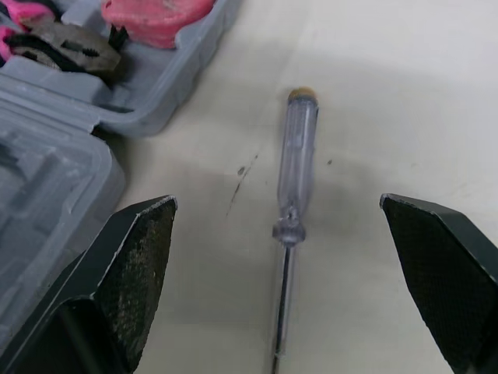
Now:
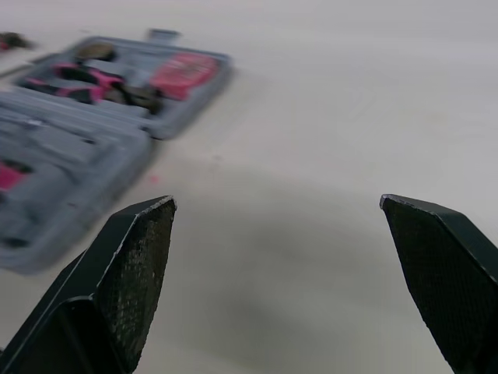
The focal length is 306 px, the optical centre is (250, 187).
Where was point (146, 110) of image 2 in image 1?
[101, 82]
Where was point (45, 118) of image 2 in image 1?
out of view
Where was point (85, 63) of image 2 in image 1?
out of view
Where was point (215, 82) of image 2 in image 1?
[221, 12]
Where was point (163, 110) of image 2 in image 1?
[134, 78]
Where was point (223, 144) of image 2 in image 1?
[249, 151]
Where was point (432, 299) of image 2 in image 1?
on the gripper
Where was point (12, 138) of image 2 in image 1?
out of view
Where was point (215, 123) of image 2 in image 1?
[228, 101]
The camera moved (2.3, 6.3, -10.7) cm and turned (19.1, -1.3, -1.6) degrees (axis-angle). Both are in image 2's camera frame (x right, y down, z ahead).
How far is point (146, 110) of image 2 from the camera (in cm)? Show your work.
In image 1: (101, 82)
Lens distortion: small
Without the rotation = (101, 82) rotated by (-19.1, 1.3, 1.6) degrees = (119, 185)
Disparity in y = 185 - 110 = 75 px
Pixels from centre = 185 - 187 = -2 px
Depth = (focal length × move down - pixels from centre × move ahead) / disparity = (306 × 6.3 - (-2) × (-10.7)) / 75 = (1927.8 - 21.4) / 75 = 1906.4 / 75 = 25.4 cm
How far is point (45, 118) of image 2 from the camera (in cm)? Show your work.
In image 1: out of view, so can't triangulate
Depth ≈ 25.8 cm
